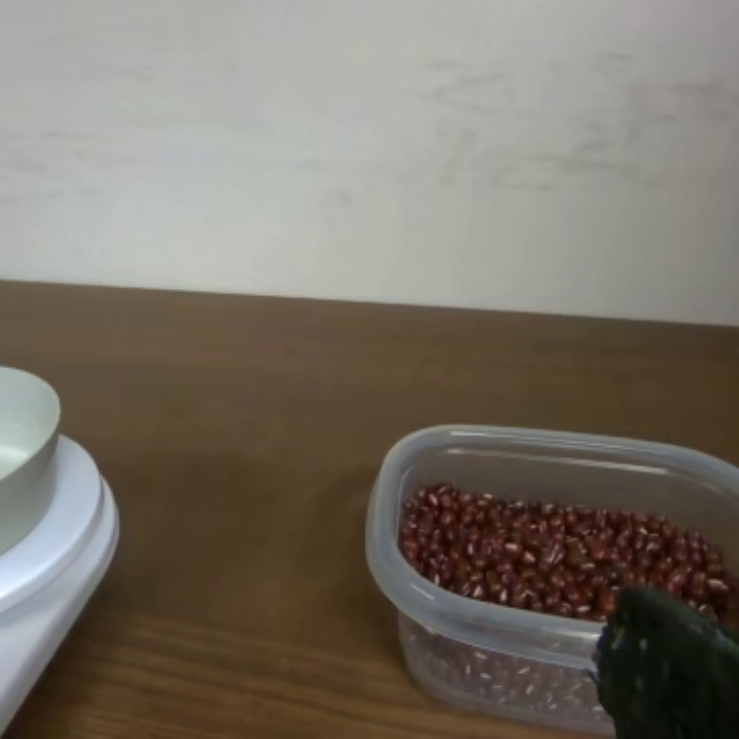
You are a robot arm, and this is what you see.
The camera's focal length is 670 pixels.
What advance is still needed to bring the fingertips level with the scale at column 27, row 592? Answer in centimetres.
14.3cm
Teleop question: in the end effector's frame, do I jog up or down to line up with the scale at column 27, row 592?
down
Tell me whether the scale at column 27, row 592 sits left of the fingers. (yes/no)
yes
